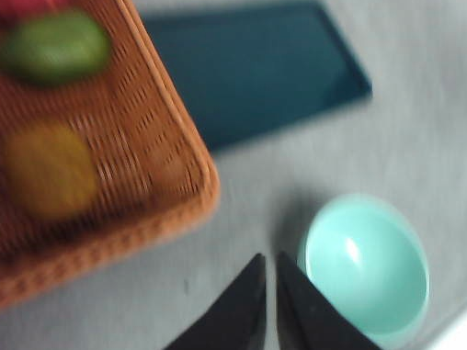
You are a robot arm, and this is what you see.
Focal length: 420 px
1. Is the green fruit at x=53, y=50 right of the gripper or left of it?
left
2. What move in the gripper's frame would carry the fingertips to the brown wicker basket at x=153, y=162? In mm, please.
left: 98mm, then down: 47mm, then forward: 216mm
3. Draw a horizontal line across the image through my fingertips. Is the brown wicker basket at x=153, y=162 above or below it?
above
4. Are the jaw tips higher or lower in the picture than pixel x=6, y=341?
higher
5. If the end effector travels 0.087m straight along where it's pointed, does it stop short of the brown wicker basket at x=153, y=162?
yes
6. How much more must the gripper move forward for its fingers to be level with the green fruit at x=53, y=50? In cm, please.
21cm
